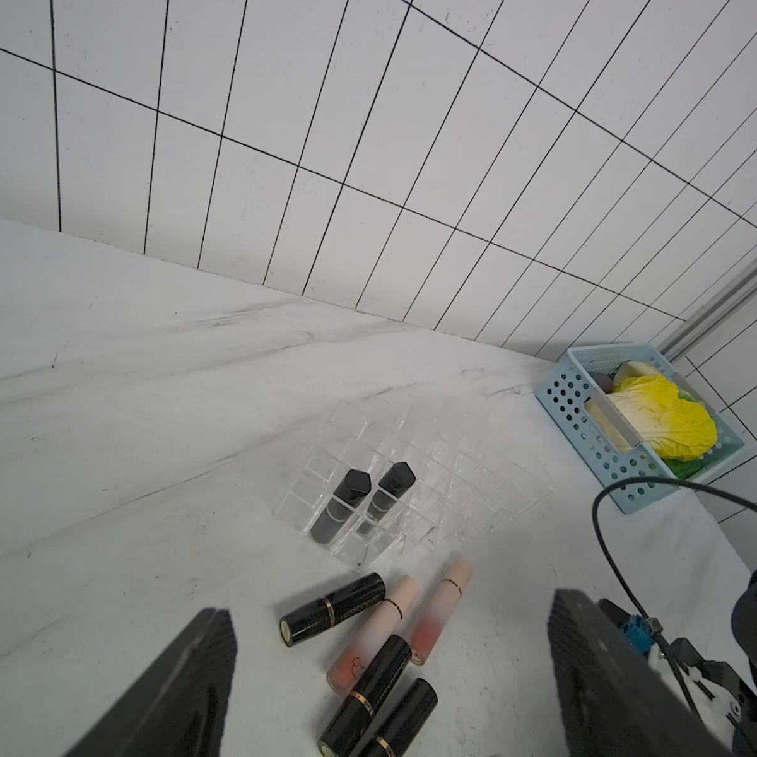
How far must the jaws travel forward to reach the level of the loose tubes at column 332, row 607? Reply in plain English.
Looks like 13.3cm.
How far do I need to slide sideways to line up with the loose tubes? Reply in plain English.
Probably 2.4cm left.
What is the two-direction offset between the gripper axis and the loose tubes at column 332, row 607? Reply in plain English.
Go 2.4cm left and 17.5cm down.
